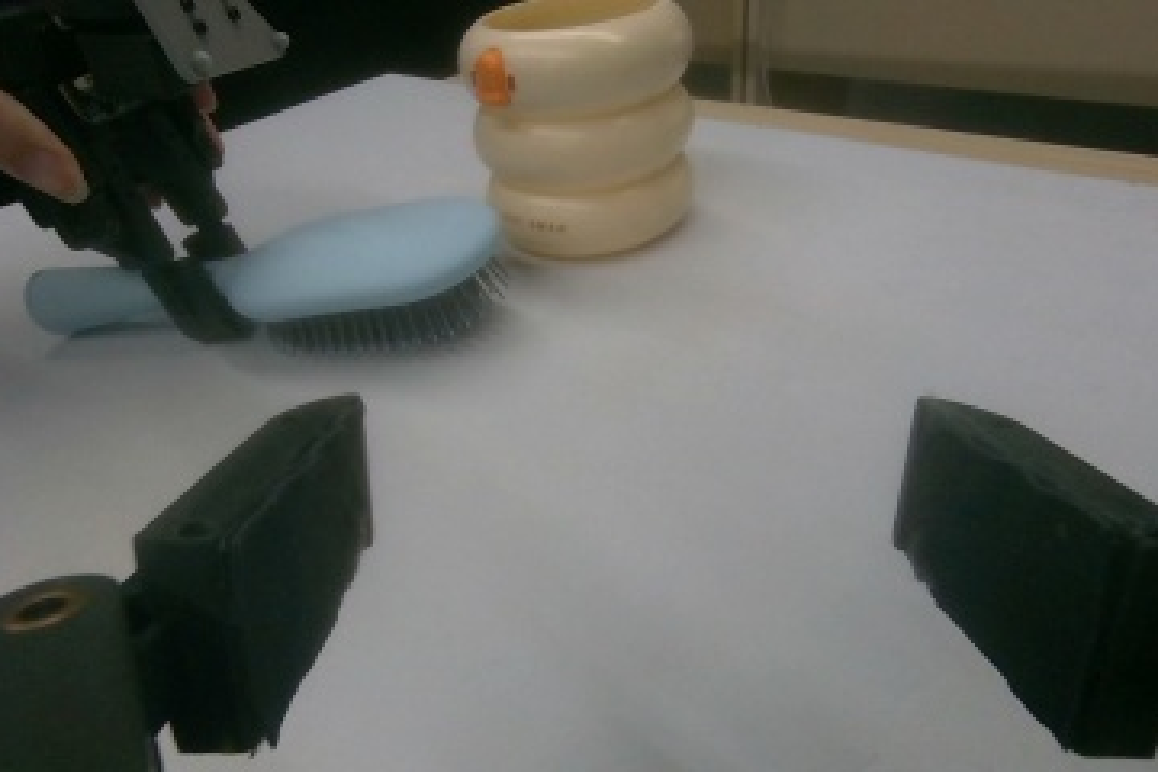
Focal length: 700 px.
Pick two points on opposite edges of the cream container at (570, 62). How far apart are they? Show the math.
Real size ≈ 9.7 cm
Edges: (474, 128), (689, 128)
Apparent size = 689 − 474 = 215 px
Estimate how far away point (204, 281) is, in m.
0.289
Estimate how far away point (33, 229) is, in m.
0.436
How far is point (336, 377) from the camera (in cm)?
28.0
